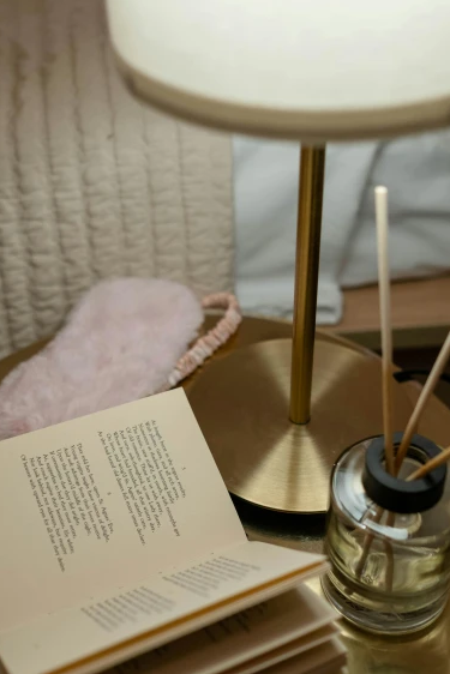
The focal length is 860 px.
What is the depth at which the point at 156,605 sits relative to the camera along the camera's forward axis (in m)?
0.47

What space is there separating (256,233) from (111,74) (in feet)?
0.73

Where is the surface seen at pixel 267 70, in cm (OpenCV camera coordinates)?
(2, -11, 36)

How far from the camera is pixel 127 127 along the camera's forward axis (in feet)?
2.81

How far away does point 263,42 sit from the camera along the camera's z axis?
357 millimetres

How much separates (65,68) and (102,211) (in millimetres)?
150

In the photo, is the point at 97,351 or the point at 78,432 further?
the point at 97,351

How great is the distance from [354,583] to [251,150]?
51cm

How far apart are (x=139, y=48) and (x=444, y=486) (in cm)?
30

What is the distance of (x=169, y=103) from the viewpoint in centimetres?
40

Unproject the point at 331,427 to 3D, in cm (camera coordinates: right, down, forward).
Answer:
(8, 7, 66)

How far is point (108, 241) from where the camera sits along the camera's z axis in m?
0.90

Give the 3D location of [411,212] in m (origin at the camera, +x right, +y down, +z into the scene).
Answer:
(0.21, -0.14, 0.96)

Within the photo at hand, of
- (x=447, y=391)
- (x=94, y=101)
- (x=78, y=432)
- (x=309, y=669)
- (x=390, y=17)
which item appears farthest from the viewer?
(x=447, y=391)

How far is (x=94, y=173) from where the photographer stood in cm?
86

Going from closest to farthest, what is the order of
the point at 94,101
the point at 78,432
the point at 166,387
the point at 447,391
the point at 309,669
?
1. the point at 309,669
2. the point at 78,432
3. the point at 166,387
4. the point at 94,101
5. the point at 447,391

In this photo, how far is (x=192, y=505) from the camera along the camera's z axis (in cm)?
58

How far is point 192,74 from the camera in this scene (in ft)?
1.25

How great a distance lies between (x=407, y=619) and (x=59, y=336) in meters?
0.39

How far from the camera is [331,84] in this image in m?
0.36

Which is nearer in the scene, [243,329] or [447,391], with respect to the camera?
[243,329]

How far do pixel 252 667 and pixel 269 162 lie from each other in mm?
573

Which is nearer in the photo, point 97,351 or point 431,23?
point 431,23
